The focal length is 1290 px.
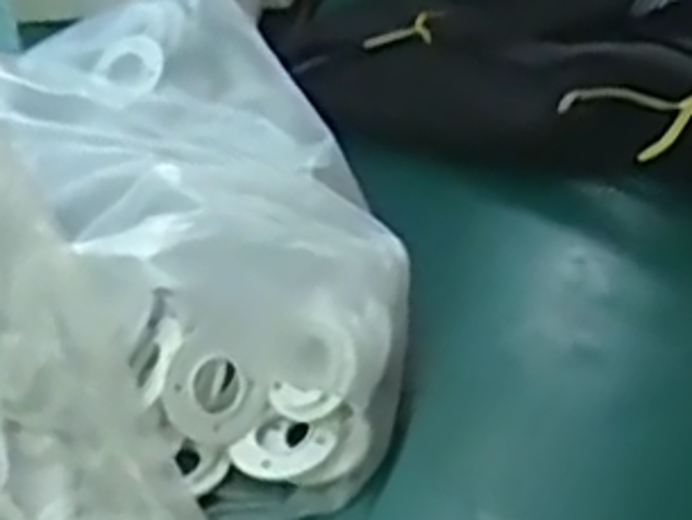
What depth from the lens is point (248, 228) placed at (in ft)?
1.619

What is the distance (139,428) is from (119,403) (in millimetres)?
12

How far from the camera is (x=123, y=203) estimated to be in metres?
0.525

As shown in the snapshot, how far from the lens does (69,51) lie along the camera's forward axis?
0.705 meters

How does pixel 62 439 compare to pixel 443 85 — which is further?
pixel 443 85

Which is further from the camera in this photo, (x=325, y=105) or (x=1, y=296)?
(x=325, y=105)

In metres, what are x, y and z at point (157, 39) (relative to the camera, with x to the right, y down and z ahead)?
(-0.099, -0.116, 0.674)

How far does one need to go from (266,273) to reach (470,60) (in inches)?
9.44

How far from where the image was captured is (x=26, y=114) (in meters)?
0.644

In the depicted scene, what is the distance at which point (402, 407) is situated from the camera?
1.724ft

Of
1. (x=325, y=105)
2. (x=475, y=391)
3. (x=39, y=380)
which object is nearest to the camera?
(x=39, y=380)

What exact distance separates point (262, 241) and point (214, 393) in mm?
71

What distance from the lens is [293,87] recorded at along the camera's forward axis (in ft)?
2.105

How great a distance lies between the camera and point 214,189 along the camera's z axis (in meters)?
0.516

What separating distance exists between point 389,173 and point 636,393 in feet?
0.529

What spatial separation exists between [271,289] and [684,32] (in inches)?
9.96

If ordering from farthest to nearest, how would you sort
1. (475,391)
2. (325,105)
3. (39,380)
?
(325,105) → (475,391) → (39,380)

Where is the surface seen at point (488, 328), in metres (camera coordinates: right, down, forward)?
(0.059, 0.029, 0.557)

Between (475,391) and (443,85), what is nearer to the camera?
(475,391)

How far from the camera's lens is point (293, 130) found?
2.042 feet

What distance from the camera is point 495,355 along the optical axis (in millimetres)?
548

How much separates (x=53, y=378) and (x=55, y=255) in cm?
5.2

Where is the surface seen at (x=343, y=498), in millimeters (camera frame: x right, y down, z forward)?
(-1, 91, 499)
